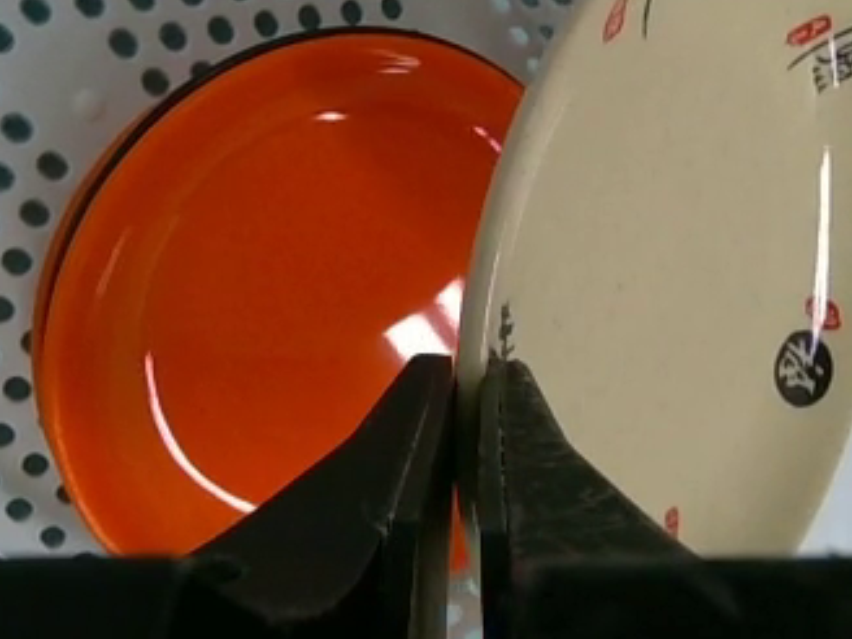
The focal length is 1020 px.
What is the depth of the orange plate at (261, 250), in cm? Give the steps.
True size ≈ 13.5 cm
Edges: (50, 437), (496, 71)
Size in pixels = √((496 - 50)² + (437 - 71)²) = 577 px
Depth = focal length × true size / size in pixels = 1020 × 13.5 / 577 = 23.9 cm
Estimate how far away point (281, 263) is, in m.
0.249
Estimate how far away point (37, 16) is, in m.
0.236
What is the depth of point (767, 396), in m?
0.225
